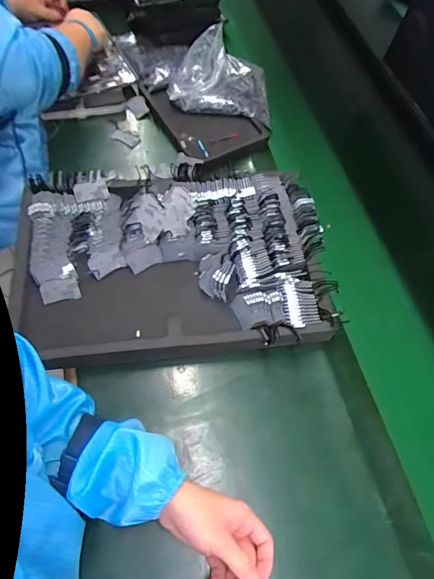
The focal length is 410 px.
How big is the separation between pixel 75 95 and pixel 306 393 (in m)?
0.669

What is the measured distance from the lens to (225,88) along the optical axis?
79.1 cm

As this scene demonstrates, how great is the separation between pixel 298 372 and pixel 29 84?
1.867 ft

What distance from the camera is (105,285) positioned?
0.592 m

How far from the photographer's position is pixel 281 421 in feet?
1.725

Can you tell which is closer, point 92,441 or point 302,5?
point 92,441

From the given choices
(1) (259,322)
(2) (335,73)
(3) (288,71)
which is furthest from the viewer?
(3) (288,71)

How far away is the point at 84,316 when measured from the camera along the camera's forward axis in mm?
574

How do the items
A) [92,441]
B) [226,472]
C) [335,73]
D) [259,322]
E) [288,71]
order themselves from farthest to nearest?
[288,71] > [335,73] > [259,322] > [226,472] > [92,441]

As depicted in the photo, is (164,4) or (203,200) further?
(164,4)

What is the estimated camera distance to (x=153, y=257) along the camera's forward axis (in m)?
0.604

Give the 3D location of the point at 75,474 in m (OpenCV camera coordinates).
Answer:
(-0.143, 0.186, 0.415)

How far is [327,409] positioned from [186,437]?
183 mm

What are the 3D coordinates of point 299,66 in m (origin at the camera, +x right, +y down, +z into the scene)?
(0.272, -0.737, 1.367)

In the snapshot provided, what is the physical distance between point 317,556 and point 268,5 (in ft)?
4.441

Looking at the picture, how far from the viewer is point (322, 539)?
1.534 feet

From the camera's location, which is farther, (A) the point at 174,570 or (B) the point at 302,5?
(B) the point at 302,5

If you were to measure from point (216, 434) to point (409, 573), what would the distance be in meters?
0.256

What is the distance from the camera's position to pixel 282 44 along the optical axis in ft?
4.285

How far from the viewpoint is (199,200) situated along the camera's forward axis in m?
0.633

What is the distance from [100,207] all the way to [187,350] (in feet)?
0.860

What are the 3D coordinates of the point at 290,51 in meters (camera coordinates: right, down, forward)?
(0.236, -0.762, 1.323)

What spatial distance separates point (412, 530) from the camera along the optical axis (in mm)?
471
